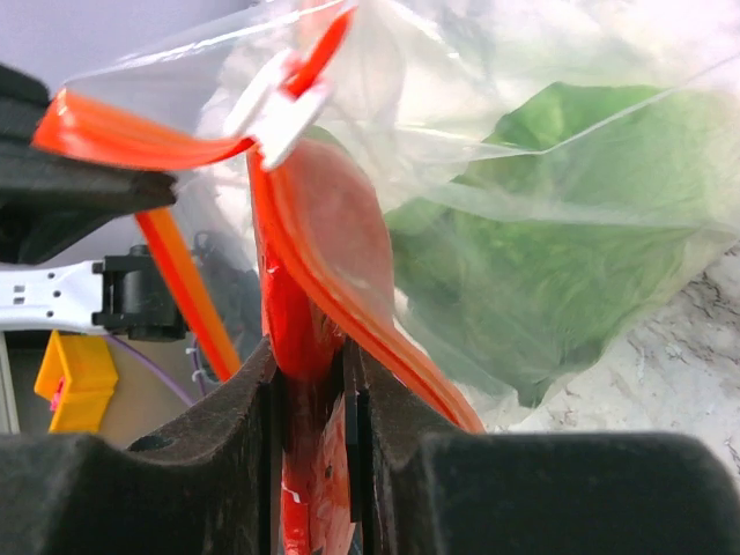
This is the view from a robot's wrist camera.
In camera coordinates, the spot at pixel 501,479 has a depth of 3.3 centimetres.
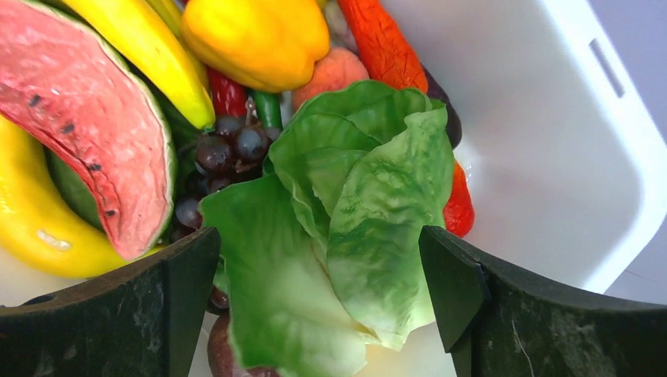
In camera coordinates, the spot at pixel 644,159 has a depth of 20.0 centimetres.
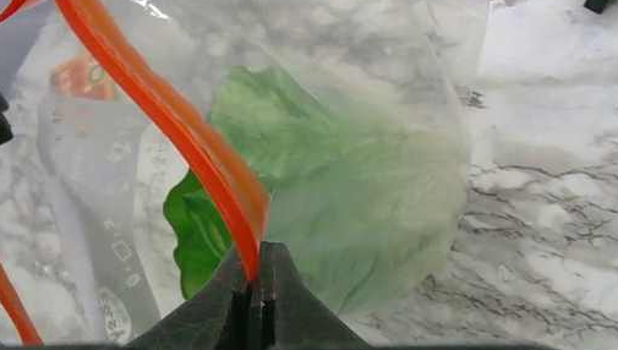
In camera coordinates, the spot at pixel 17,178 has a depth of 57.7 centimetres.
